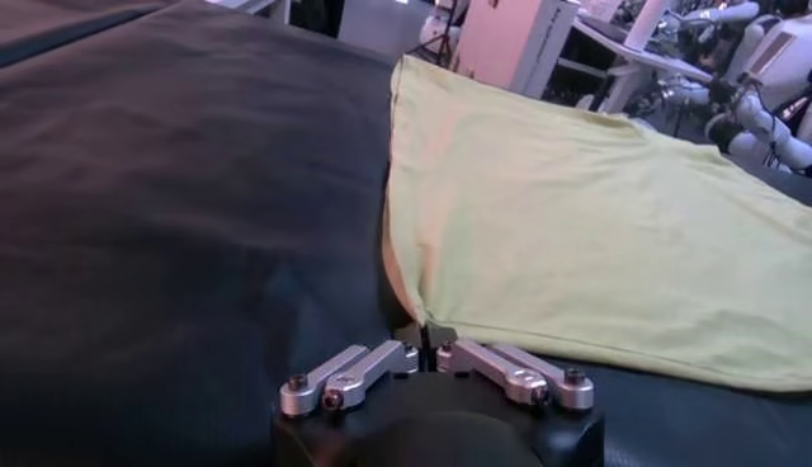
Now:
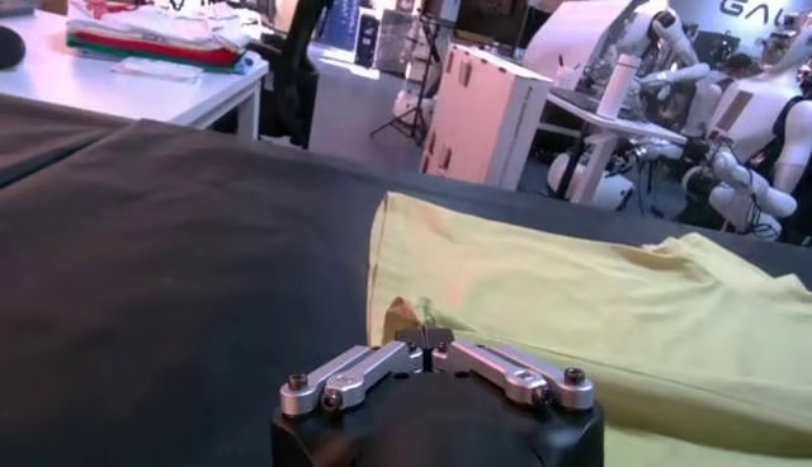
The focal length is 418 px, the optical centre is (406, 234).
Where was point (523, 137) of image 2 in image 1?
[545, 61]
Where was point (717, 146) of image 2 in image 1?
[744, 89]
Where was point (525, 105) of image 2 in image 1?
[551, 28]
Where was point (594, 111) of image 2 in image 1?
[621, 41]
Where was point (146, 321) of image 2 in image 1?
[217, 131]
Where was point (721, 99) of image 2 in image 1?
[761, 42]
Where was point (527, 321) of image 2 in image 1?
[512, 177]
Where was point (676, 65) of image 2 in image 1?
[725, 4]
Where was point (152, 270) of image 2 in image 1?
[217, 103]
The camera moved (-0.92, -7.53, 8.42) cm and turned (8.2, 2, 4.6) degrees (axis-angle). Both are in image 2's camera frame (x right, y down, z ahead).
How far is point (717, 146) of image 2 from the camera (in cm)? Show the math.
In image 1: (744, 89)
Lens distortion: small
Without the rotation = (744, 89) rotated by (-8.2, -2, -4.6) degrees = (698, 132)
Disparity in x = 698 − 717 = -19 px
Pixels from centre = 698 − 406 = 292 px
Depth = (focal length × move right − pixels from centre × move ahead) / disparity = (418 × (-0.92) − 292 × 8.42) / (-19) = (-384.56 − 2458.64) / (-19) = -2843.2 / (-19) = 149.6 cm
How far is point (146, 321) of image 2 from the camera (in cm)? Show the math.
In image 1: (217, 131)
Lens distortion: small
Without the rotation = (217, 131) rotated by (-8.2, -2, -4.6) degrees = (198, 207)
Disparity in y = 207 − 321 = -114 px
Pixels from centre = 207 − 234 = -27 px
Depth = (focal length × move down − pixels from centre × move ahead) / disparity = (418 × (-7.53) − (-27) × 8.42) / (-114) = (-3147.54 − (-227.34)) / (-114) = -2920.2 / (-114) = 25.6 cm
